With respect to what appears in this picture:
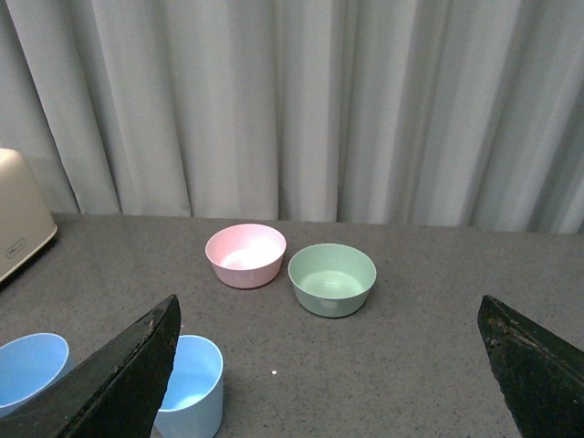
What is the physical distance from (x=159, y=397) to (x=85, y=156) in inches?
26.67

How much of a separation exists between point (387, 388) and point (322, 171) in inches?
15.21

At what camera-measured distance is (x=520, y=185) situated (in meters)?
0.65

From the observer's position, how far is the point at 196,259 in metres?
0.59

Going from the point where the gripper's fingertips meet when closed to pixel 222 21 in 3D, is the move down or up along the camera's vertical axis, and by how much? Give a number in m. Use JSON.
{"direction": "up", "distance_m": 0.321}

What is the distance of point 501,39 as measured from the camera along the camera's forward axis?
1.736 ft

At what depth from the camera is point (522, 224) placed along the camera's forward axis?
2.262ft

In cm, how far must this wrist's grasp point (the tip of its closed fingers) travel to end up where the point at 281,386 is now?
33.0

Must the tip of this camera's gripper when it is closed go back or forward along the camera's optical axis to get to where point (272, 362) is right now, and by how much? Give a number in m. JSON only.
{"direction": "forward", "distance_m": 0.319}

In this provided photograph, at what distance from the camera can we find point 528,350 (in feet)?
0.26

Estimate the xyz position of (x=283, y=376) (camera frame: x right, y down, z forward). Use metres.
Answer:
(-0.010, 0.170, 0.403)

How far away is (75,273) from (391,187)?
55.5 centimetres

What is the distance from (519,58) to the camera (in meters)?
0.57

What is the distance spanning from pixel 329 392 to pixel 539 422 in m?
0.34

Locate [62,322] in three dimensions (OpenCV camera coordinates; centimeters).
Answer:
(-30.5, 13.1, 47.7)

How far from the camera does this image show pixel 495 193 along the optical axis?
2.276 feet

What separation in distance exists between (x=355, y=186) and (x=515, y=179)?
289 millimetres

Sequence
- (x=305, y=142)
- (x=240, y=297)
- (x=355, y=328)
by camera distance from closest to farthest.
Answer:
(x=355, y=328) < (x=240, y=297) < (x=305, y=142)

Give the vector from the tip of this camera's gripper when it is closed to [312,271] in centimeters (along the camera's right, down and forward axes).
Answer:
(2.2, 4.9, 44.3)

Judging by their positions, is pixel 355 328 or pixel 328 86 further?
pixel 328 86

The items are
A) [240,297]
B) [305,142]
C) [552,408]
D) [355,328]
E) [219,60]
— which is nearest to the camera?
[552,408]

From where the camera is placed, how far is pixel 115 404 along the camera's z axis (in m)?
0.07

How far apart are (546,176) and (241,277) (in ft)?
1.85

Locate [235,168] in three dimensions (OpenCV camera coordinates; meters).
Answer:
(-0.104, -0.101, 0.665)

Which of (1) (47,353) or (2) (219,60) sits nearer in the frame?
(1) (47,353)

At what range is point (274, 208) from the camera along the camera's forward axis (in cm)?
72.0

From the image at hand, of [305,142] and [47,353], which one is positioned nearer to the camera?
[47,353]
